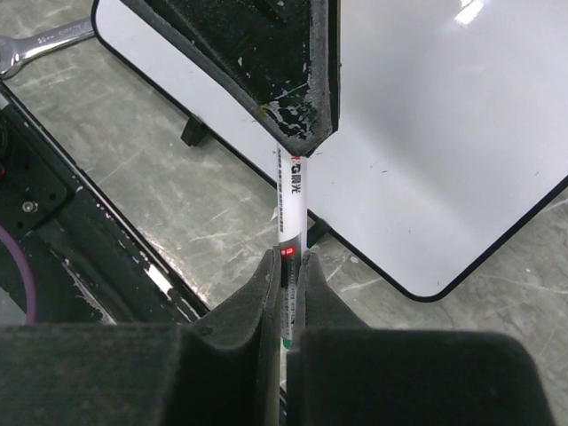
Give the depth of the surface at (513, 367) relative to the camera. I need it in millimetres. It's roughly 31 millimetres from the lens.
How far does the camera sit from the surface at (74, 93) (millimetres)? Close to 404 millimetres.
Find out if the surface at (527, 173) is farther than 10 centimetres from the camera Yep.
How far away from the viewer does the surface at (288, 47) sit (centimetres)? Roughly 10.1 centimetres from the viewpoint.
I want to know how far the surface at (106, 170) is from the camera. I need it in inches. 15.5 inches or so.
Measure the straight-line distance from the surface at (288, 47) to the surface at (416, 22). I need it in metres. Somewhere around 0.209 metres.
